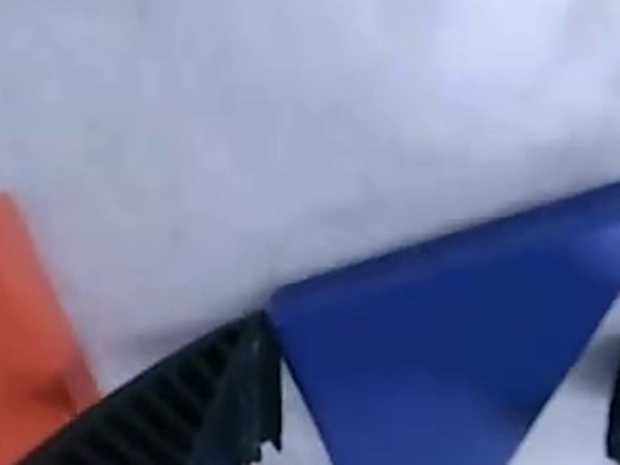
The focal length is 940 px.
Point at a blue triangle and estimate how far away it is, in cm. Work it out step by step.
Pixel: (431, 351)
Edges: (348, 267), (548, 399)
Span in pixels = sqrt((548 - 348)^2 + (399 - 267)^2) = 240 px
Real span: about 2.9 cm
Depth = focal length * real span / span in pixels = 940 * 2.9 / 240 = 11.4 cm
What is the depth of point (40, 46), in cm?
10.2
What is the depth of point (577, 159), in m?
0.104
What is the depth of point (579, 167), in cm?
10.4
